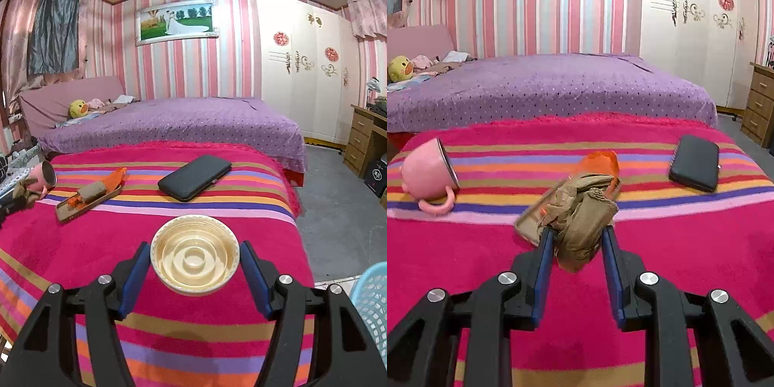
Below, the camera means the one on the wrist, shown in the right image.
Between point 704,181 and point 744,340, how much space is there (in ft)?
0.998

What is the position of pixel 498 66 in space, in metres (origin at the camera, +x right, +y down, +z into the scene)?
(-0.615, -0.938, 1.498)

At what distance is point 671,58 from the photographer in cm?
202.2

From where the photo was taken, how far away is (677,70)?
6.893 ft

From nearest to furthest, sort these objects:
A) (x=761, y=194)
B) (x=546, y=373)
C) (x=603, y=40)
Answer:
(x=546, y=373)
(x=761, y=194)
(x=603, y=40)

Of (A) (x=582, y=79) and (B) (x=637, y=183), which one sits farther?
(A) (x=582, y=79)

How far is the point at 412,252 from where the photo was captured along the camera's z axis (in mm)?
209

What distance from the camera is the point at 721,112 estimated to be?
236.1 cm

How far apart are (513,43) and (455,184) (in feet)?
9.204

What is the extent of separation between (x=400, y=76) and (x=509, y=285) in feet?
6.426

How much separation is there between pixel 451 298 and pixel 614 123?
424 millimetres

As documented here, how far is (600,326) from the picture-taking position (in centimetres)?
17.1

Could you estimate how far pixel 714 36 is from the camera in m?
1.830

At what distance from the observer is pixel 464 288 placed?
7.43 inches

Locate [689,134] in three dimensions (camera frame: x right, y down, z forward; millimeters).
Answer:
(226, -118, 442)

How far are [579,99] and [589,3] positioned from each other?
2.152 meters

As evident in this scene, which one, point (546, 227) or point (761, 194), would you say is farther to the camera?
point (761, 194)

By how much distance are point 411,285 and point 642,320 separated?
0.224 metres

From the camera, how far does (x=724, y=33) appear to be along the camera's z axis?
1.791 metres

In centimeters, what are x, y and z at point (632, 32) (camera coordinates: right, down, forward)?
(58.9, -176.7, 213.2)

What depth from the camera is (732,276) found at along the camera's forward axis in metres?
0.201

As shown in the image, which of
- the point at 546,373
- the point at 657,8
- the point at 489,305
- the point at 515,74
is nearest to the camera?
the point at 489,305

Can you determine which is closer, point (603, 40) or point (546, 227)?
point (546, 227)
